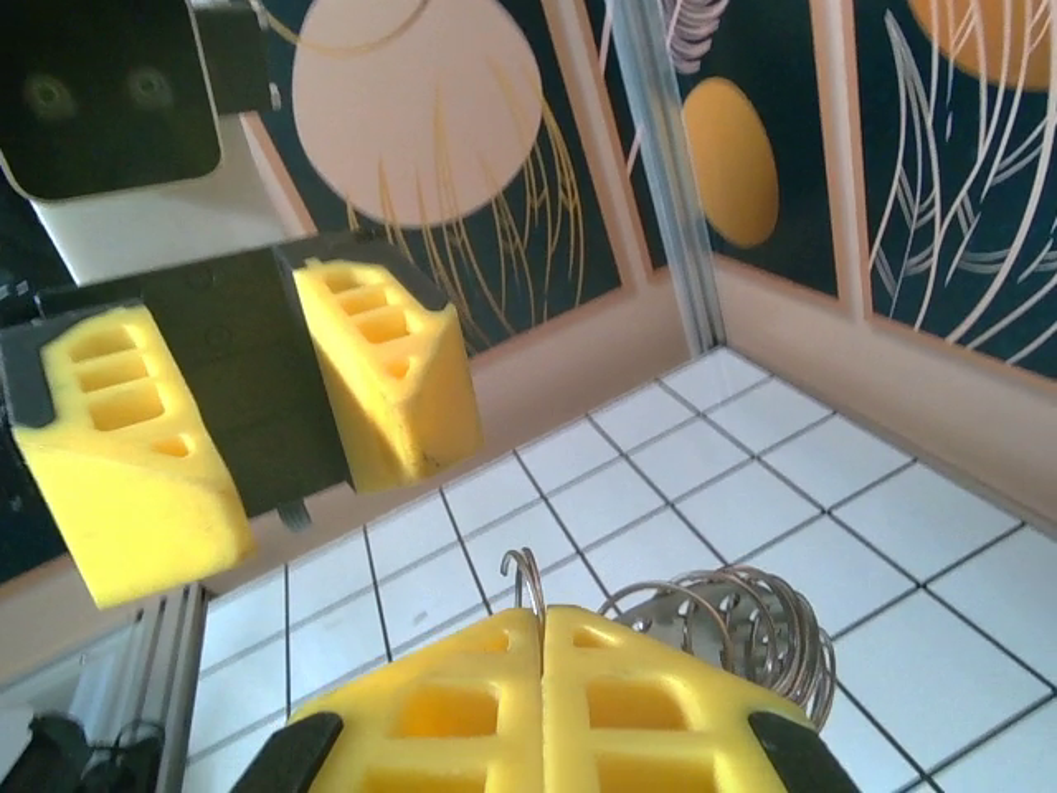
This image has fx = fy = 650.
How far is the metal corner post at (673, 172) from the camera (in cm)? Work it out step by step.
Physical span: about 5.0 cm
Edge pixels: (648, 178), (692, 169)
Span in the image = sqrt((692 - 648)^2 + (178 - 169)^2) = 45 px
Distance from the camera = focal length * physical span / span in the image = 650 * 5.0 / 45 = 72.2 cm
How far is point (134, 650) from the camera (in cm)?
72.2
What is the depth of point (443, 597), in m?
0.637
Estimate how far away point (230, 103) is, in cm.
15.1
